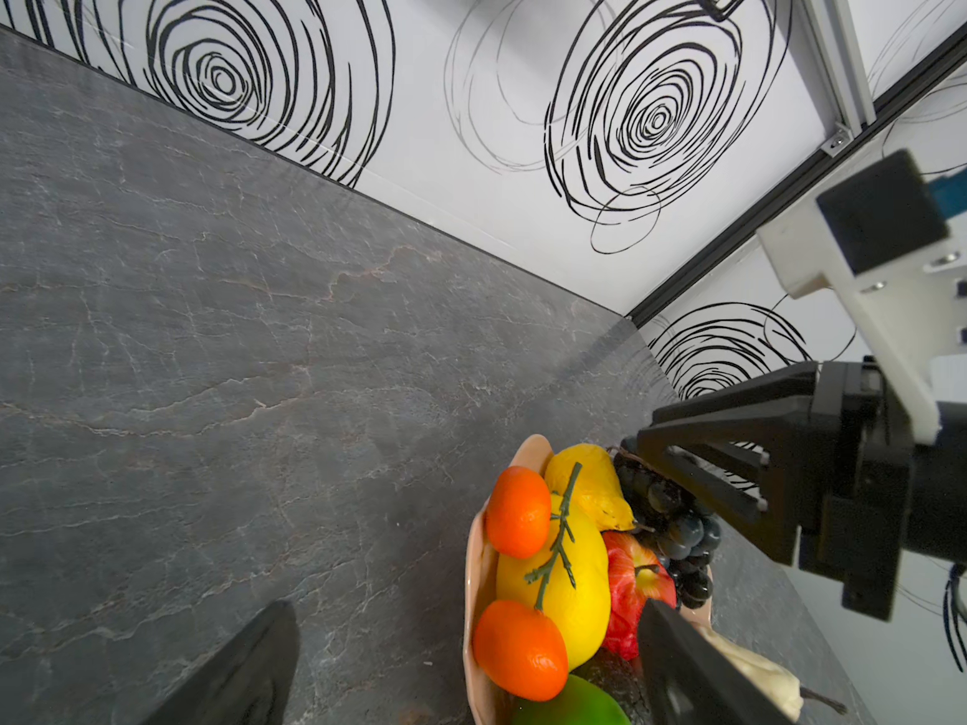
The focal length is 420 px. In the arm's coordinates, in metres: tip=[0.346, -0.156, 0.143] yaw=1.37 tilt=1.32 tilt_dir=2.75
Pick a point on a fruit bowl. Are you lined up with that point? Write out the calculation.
Fruit bowl: pixel (488, 696)
Where the gripper would land, going straight down: (270, 722)
Offset right in the image ~ 0.081 m
Offset up in the image ~ 0.009 m
Image right, in the arm's axes = (cos(yaw), sin(yaw)) = (cos(1.37), sin(1.37)) = (0.199, 0.980)
Image up, in the arm's axes = (-sin(yaw), cos(yaw)) = (-0.980, 0.199)
Move = offset right * image right + offset up * image up = 0.081 * (0.199, 0.980) + 0.009 * (-0.980, 0.199) = (0.007, 0.081) m
Goal = tip + move = (0.346, -0.156) + (0.007, 0.081) = (0.353, -0.075) m
Distance to move = sqrt(0.007**2 + 0.081**2) = 0.081 m
Lined up (within 0.02 m)? 0.081 >= 0.02, so no
